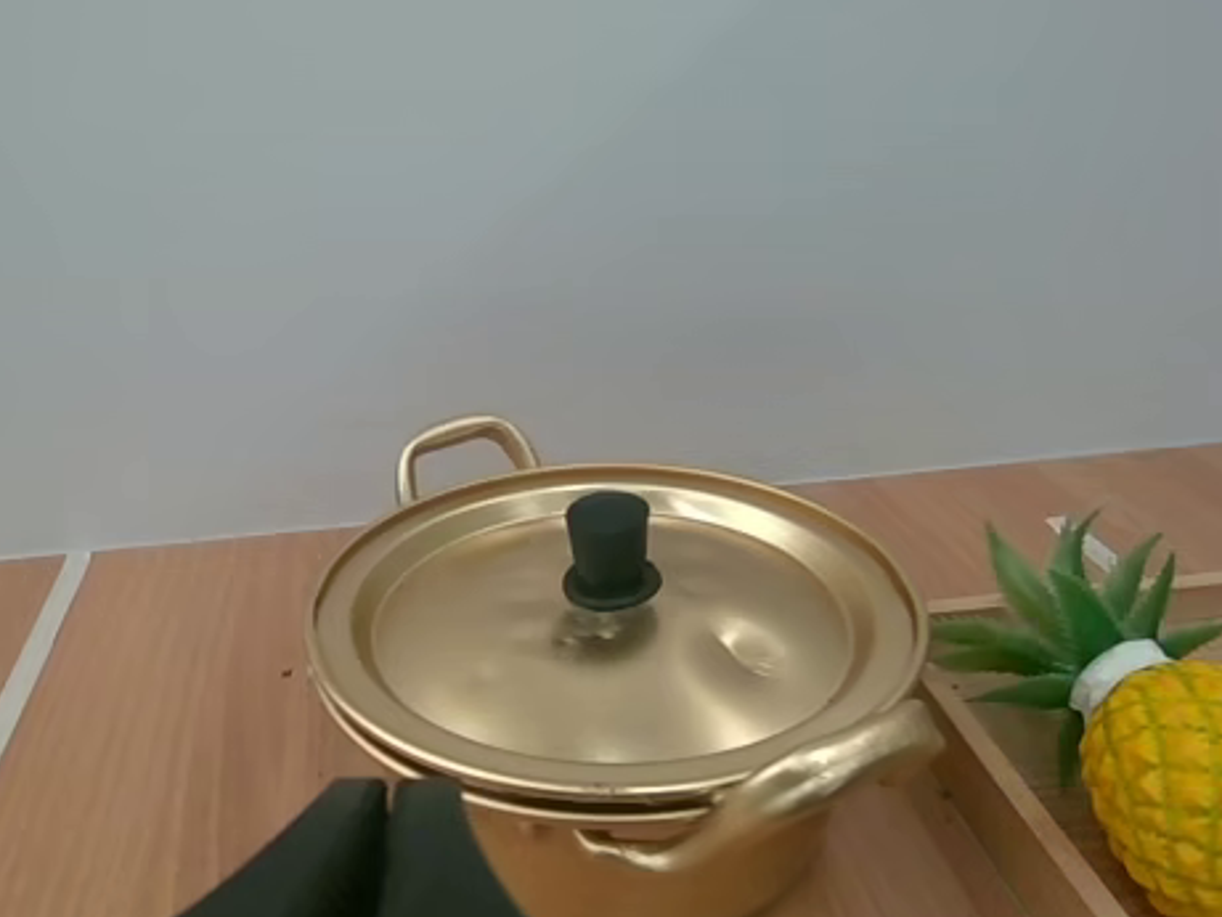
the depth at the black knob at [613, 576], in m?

0.280 metres

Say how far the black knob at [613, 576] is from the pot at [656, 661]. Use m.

0.029 metres

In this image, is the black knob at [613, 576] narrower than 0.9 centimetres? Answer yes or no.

no

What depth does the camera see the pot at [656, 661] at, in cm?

26.3 centimetres

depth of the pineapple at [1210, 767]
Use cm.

23.8 centimetres

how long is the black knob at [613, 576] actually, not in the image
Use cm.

3.2 centimetres

